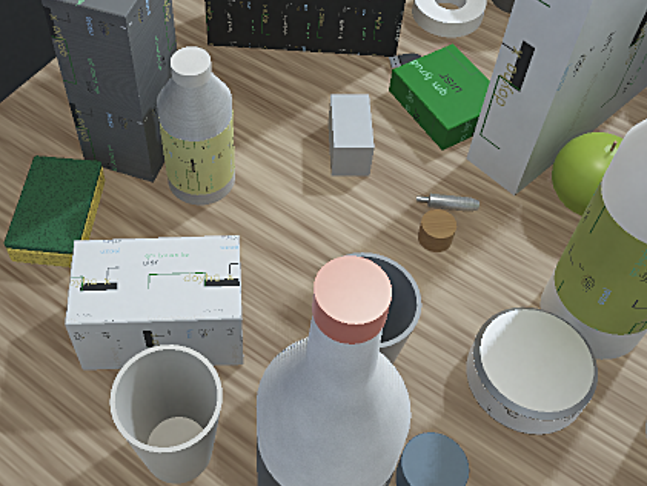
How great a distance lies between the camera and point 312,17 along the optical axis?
2.568ft

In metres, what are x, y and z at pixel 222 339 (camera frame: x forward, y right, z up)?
(0.602, -0.072, -0.067)

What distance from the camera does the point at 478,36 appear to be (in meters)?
0.845

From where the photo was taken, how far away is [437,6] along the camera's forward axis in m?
0.837

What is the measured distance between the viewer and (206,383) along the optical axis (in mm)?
555

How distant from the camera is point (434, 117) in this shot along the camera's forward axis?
0.748 m

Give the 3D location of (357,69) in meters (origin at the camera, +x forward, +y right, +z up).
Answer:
(0.811, 0.033, 0.166)

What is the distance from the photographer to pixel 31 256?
2.174 feet

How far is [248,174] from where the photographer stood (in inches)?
28.98

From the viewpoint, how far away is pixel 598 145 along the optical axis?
69.1 centimetres

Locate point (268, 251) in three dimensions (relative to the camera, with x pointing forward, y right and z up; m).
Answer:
(0.695, -0.045, -0.007)

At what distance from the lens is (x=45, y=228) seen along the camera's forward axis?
2.171 feet
